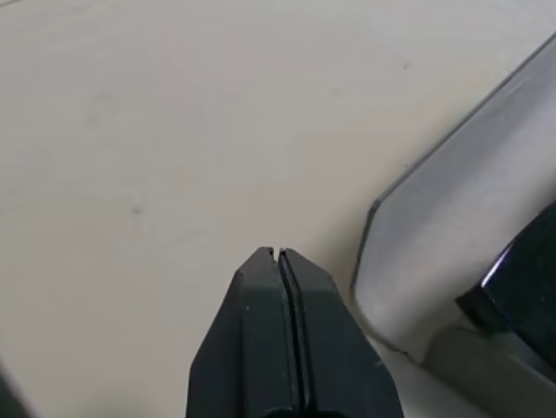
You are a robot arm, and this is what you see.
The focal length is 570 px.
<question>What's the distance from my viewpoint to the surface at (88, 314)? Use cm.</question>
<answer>17.8</answer>
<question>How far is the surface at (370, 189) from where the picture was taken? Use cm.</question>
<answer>20.6</answer>
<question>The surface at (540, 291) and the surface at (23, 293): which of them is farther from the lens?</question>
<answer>surface at (23, 293)</answer>
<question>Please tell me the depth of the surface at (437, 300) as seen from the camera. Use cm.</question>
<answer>18.3</answer>
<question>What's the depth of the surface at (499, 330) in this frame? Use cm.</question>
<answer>15.3</answer>
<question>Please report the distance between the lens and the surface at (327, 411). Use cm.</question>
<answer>7.6</answer>
